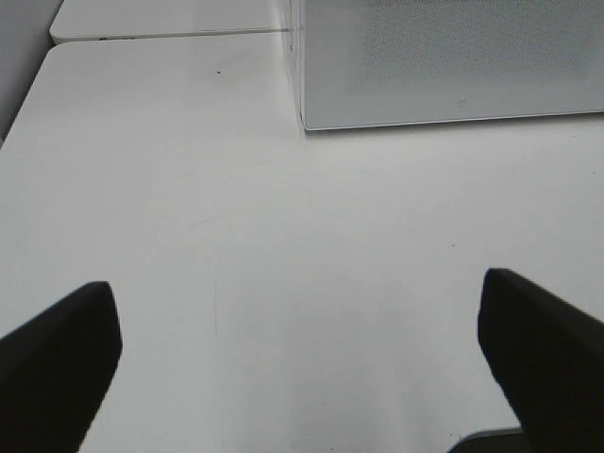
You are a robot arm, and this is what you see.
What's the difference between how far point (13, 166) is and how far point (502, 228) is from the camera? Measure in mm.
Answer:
77 mm.
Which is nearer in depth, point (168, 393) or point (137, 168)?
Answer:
Point (168, 393).
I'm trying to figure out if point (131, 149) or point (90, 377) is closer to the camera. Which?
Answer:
Point (90, 377).
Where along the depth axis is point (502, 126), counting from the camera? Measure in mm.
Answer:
558 mm.
